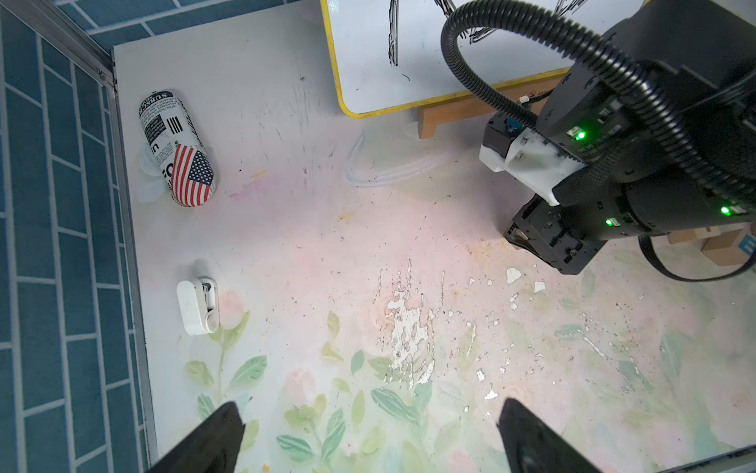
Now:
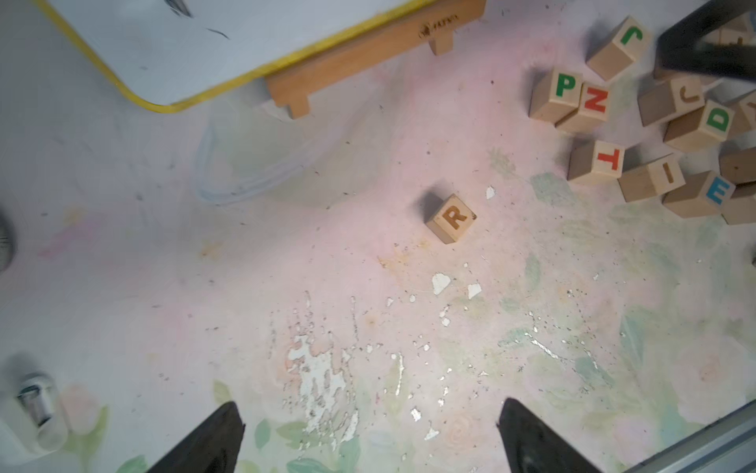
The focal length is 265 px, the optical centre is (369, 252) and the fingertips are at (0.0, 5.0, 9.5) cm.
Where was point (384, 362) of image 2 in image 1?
[460, 327]
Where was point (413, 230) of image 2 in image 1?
[496, 231]
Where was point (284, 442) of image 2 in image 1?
[373, 372]
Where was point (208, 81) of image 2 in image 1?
[386, 104]
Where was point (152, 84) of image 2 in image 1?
[355, 99]
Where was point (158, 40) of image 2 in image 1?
[373, 74]
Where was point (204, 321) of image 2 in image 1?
[331, 266]
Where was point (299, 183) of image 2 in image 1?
[417, 182]
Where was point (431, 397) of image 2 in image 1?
[494, 364]
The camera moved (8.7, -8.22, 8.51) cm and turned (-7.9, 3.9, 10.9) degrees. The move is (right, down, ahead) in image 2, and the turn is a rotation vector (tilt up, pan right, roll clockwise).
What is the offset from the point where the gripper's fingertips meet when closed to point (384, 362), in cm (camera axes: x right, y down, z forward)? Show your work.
In image 1: (460, 327)
Lens distortion: small
Corrected for the turn = (460, 327) rotated by (7.9, -3.9, -10.9) degrees = (447, 272)
Disparity in y = 272 - 362 = -90 px
Pixels from centre = 272 - 252 = 20 px
Depth = (focal length · move down - pixels from centre · move ahead) / disparity = (265 · (-8.22) - 20 · 8.51) / (-90) = (-2178.3 - 170.2) / (-90) = -2348.5 / (-90) = 26.1 cm
Right of the camera ≈ 1.4 cm
Down from the camera ≈ 10.1 cm
Offset = (right, down, depth) - fingertips = (1.4, 10.1, 26.1) - (0.0, 5.0, 9.5) = (1.4, 5.1, 16.6) cm
If I closed now, would that point be between the fingertips? no
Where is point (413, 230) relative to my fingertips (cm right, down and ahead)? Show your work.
In image 1: (496, 231)
Lens distortion: small
Corrected for the turn = (496, 231) rotated by (7.9, -3.9, -10.9) degrees = (468, 173)
Disparity in y = 173 - 230 = -57 px
Pixels from centre = 173 - 252 = -79 px
Depth = (focal length · move down - pixels from centre · move ahead) / disparity = (265 · (-8.22) - (-79) · 8.51) / (-57) = (-2178.3 - (-672.29)) / (-57) = -1506.01 / (-57) = 26.4 cm
Right of the camera = (x - centre x) · depth / focal length = (413 - 369) · 26.4 / 265 = 4.4 cm
Down from the camera = (y - centre y) · depth / focal length = (230 - 252) · 26.4 / 265 = -2.2 cm
Offset = (right, down, depth) - fingertips = (4.4, -2.2, 26.4) - (0.0, 5.0, 9.5) = (4.4, -7.2, 16.9) cm
If I closed now, would that point be between the fingertips? no
